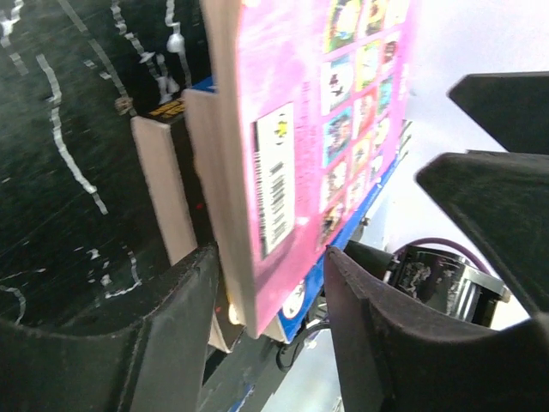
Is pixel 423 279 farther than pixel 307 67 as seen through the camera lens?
Yes

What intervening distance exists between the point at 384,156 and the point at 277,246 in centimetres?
14.5

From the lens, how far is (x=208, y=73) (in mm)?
159

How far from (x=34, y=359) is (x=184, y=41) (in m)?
0.130

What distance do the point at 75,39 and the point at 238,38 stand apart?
0.051 m

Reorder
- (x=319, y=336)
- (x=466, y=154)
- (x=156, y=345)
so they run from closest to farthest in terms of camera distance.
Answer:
1. (x=156, y=345)
2. (x=466, y=154)
3. (x=319, y=336)

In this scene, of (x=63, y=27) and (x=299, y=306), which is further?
(x=299, y=306)

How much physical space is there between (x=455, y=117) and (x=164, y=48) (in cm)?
48.4

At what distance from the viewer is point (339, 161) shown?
0.584 ft

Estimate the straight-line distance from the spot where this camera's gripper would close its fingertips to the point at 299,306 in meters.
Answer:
0.062

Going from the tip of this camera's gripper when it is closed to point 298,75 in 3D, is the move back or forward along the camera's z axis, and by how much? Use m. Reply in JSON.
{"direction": "back", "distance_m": 0.025}

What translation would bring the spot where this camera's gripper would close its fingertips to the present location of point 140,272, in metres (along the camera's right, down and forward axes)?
(-0.054, 0.009, 0.007)

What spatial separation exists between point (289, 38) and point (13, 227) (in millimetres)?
98

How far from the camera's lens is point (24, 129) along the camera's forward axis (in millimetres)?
102

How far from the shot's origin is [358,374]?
0.086 m

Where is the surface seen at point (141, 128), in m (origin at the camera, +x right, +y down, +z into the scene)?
(-0.047, -0.027, 0.131)

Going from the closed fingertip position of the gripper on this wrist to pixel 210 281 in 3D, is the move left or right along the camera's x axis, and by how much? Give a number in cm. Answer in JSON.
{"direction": "left", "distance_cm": 2.0}

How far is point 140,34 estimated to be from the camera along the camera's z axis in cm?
12.5

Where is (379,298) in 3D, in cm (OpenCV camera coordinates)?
(2.5, 2.2, 8.9)

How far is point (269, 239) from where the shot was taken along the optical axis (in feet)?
0.454

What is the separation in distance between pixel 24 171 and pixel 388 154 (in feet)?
0.729

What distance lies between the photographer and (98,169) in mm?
125

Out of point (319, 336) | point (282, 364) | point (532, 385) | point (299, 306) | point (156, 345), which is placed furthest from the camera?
point (319, 336)

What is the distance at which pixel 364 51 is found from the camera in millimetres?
170

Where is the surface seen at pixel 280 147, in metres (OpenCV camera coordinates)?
(0.002, -0.020, 0.127)

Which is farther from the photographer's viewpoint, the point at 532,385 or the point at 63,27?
the point at 63,27

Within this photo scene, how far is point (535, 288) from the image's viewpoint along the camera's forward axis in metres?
0.104
